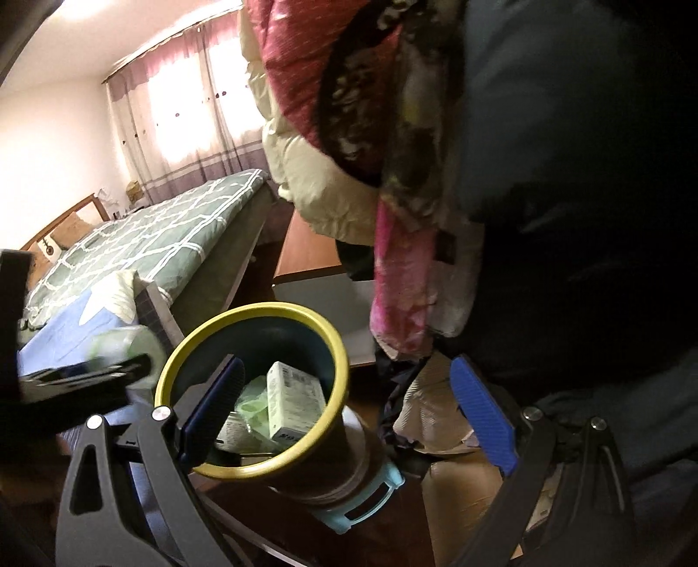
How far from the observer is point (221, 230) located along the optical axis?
1181 mm

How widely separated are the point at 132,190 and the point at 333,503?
392.6 cm

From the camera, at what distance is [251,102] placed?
2.255 meters

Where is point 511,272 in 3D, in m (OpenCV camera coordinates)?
(0.109, -0.008, 0.151)

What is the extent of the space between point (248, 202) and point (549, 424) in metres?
1.806

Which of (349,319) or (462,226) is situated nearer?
(462,226)

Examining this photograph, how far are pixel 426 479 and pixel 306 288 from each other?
0.607m

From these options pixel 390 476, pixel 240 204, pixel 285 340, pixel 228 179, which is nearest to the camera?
pixel 285 340

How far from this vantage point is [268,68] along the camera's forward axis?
140 millimetres

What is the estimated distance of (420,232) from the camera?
179 millimetres

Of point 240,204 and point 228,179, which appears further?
point 228,179

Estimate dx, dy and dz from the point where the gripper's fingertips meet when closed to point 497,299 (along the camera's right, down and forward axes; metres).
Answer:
(0.105, -0.027, 0.036)

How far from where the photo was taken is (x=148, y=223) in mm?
1502

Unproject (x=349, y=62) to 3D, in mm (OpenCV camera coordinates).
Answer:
(2, -145, 130)

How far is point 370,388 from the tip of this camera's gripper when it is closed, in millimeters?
844

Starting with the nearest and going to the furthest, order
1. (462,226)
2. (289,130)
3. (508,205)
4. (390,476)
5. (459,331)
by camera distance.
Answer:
(508,205) → (462,226) → (459,331) → (289,130) → (390,476)

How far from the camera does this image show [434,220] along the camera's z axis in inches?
6.81

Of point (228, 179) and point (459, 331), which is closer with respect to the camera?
point (459, 331)

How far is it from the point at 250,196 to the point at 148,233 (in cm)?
72.5

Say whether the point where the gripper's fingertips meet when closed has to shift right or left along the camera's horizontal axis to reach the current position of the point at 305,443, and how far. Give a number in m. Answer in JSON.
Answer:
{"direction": "left", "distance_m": 0.035}

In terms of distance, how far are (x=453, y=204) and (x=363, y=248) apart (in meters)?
0.258

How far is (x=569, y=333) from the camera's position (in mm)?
128

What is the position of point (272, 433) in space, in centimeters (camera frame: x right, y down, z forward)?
(-8.4, 16.9, 26.3)

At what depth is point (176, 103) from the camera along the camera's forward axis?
6.847 ft

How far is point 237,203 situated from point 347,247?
1.242 metres

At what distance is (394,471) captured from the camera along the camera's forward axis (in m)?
0.539

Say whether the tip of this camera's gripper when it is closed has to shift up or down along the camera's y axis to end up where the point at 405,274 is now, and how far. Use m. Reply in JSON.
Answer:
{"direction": "up", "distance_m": 0.045}
